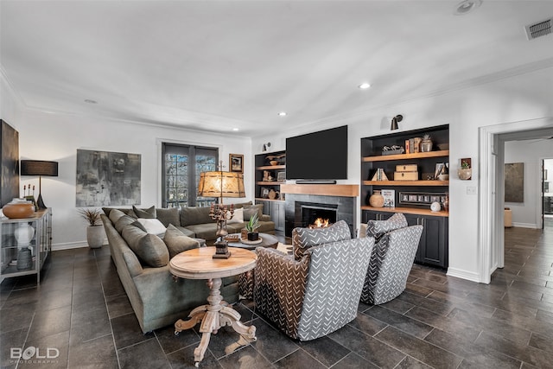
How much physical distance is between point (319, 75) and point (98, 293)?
3740 millimetres

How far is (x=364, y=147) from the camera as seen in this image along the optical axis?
4859 mm

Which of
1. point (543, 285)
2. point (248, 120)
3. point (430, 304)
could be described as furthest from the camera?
point (248, 120)

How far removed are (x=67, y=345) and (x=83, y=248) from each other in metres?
3.63

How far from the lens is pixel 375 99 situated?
163 inches

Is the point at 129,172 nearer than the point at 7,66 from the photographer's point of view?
No

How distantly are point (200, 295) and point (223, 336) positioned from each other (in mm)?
466

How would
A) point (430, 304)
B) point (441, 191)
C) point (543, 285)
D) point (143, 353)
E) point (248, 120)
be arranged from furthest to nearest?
1. point (248, 120)
2. point (441, 191)
3. point (543, 285)
4. point (430, 304)
5. point (143, 353)

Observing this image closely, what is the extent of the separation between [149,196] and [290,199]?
3.27 metres

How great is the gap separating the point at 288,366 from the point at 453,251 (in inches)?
120

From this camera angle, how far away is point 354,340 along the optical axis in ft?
7.09

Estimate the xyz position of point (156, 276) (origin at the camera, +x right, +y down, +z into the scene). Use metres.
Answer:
(-1.01, 0.78, 2.18)

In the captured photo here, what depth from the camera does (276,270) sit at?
229cm

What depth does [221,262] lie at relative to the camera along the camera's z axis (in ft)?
6.83

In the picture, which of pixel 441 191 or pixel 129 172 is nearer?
pixel 441 191

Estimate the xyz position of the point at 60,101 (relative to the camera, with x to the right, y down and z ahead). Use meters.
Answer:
(-3.61, -1.38, 4.29)

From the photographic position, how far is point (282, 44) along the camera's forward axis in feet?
8.27

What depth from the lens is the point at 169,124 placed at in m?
5.85

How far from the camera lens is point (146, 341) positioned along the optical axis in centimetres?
212

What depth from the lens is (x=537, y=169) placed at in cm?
745

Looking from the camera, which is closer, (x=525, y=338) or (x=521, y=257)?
(x=525, y=338)

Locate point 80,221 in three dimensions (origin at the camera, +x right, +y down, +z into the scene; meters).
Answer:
(-3.88, 0.74, 5.11)

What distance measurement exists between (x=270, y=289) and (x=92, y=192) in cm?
469
